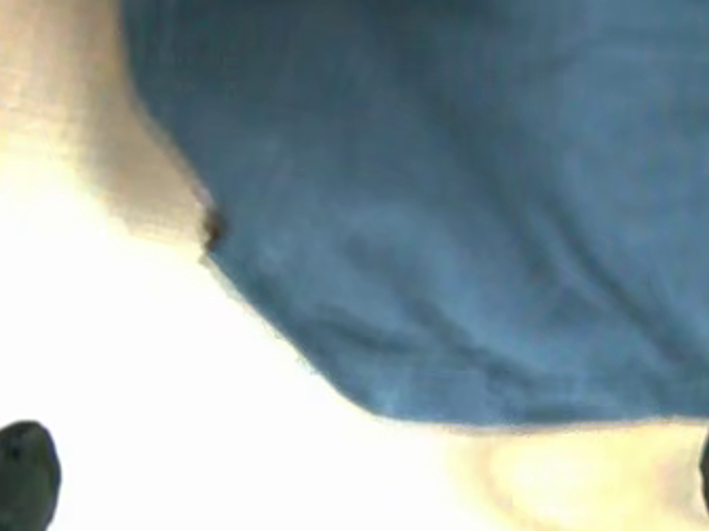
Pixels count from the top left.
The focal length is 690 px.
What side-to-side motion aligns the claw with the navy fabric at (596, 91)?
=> right: 0.079m
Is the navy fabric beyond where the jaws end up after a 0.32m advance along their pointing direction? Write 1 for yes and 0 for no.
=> 0
